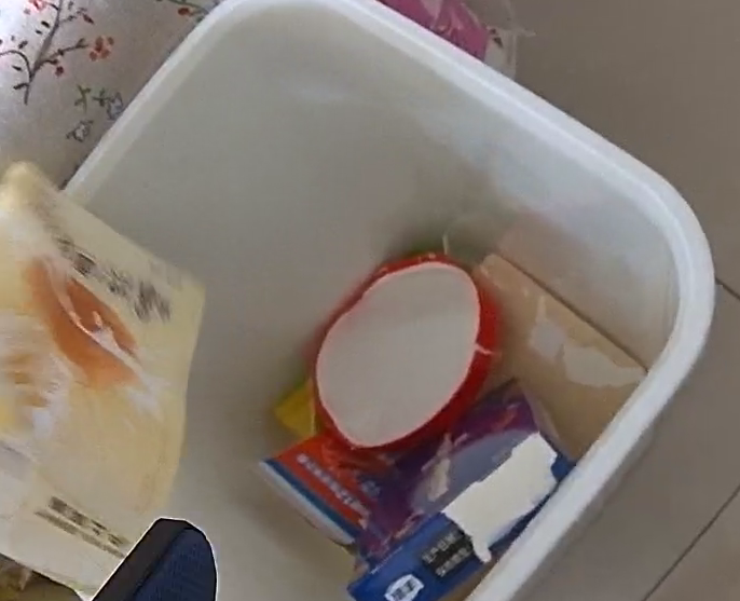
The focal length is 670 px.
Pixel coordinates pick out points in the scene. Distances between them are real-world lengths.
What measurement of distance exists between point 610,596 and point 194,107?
0.347m

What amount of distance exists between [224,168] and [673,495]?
0.305 m

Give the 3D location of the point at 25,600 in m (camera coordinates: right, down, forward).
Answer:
(-0.204, 0.167, 0.383)

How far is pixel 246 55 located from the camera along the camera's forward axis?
0.976 feet

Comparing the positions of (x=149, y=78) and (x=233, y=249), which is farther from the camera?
(x=233, y=249)

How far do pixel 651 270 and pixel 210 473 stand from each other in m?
0.240

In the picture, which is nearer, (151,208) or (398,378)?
(151,208)

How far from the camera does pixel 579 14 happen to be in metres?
0.500

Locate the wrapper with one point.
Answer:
(68, 346)

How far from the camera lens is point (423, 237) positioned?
0.418 metres

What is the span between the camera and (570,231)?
0.287 metres

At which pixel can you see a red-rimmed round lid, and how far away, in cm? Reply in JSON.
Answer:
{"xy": [403, 358], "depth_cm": 39.1}

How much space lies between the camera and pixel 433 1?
34.0 centimetres

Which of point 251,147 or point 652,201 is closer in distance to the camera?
point 652,201

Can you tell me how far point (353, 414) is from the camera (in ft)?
1.266

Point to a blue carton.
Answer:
[448,543]

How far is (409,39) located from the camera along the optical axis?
0.828 ft

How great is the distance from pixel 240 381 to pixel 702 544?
0.913ft

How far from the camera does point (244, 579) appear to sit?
305 millimetres

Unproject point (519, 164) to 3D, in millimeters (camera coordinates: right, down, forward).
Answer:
(53, -49, 267)
